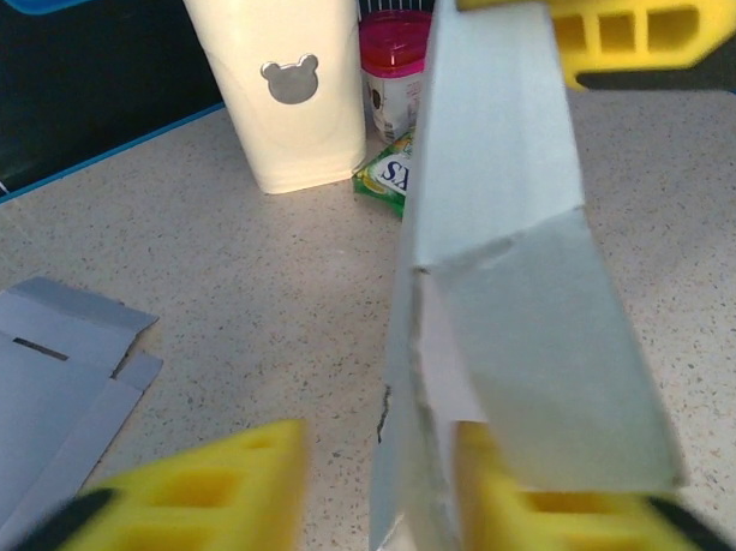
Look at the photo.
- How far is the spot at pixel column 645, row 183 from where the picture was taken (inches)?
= 17.4
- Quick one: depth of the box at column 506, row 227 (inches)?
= 2.9
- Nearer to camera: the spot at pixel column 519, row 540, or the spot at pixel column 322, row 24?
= spot at pixel column 519, row 540
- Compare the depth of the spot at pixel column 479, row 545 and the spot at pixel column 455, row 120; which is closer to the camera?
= spot at pixel column 479, row 545
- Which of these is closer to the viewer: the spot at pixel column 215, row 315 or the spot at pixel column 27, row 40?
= spot at pixel column 215, row 315
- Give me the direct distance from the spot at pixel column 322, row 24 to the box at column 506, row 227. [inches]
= 13.4
